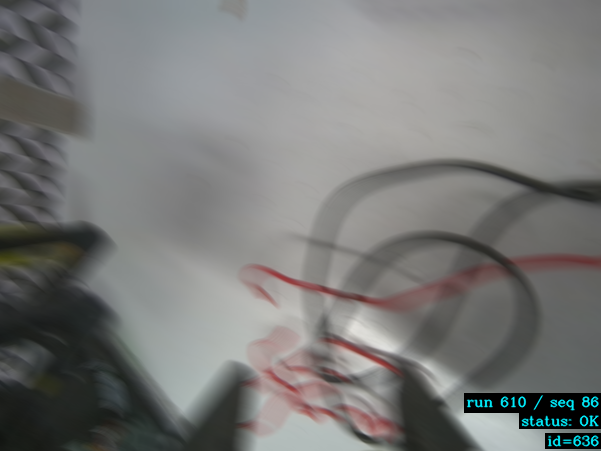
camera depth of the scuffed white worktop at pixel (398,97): 13 cm
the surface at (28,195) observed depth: 43 cm
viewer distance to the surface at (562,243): 9 cm
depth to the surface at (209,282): 21 cm
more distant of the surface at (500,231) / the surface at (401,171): The surface at (401,171)
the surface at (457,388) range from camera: 11 cm
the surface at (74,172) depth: 37 cm
